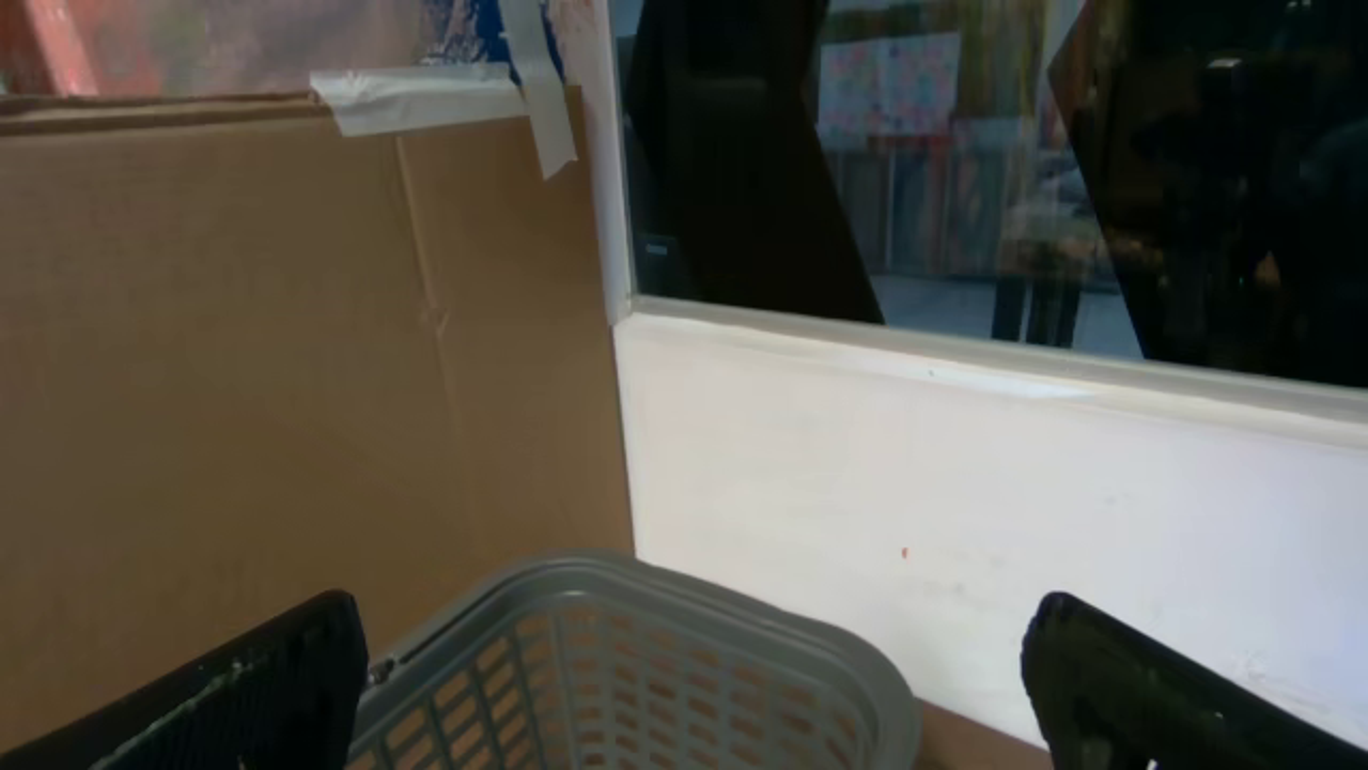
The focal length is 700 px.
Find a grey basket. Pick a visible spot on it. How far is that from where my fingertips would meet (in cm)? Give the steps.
Where the fingertips would meet: at (682, 632), depth ≈ 9.5 cm
Grey basket: at (601, 664), depth ≈ 51.8 cm
Ahead = object depth - fingertip depth = 51.8 - 9.5 = 42.3 cm
Right of the fingertips ≈ -6.5 cm
Down from the fingertips ≈ 17.4 cm
Total distance = √(ahead² + right² + down²) = √(42.3² + (-6.5)² + 17.4²) = 46.2 cm
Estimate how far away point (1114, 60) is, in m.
0.496
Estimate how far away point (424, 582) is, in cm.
63.6
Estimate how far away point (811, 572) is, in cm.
74.7
